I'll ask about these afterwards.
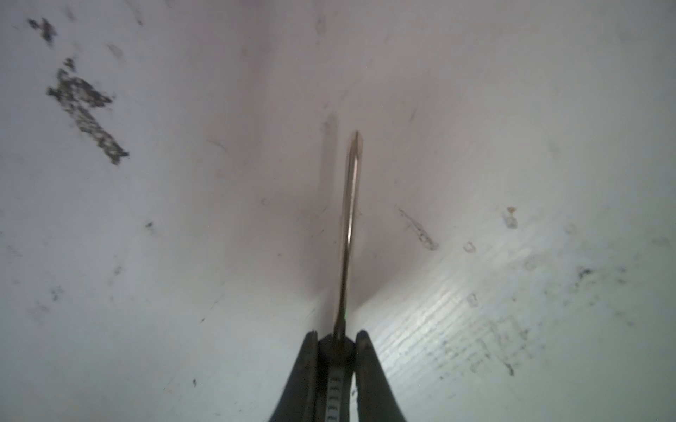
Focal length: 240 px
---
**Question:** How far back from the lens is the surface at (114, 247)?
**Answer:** Roughly 12.5 cm.

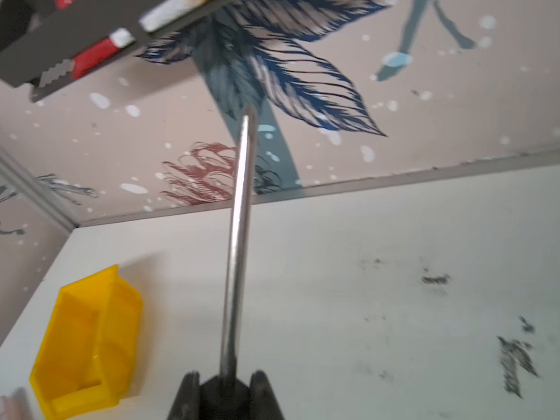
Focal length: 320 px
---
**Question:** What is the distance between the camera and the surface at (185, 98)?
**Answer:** 48.7 cm.

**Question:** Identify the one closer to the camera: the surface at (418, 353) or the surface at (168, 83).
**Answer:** The surface at (418, 353) sits closer.

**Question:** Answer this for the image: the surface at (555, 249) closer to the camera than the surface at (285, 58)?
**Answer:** Yes.

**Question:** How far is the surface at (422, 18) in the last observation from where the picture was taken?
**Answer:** About 38.0 cm.

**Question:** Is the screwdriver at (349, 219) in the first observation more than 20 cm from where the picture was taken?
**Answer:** No.

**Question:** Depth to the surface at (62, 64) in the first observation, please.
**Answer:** Its depth is about 10.8 cm.

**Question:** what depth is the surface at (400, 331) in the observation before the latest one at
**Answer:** About 10.7 cm from the camera.

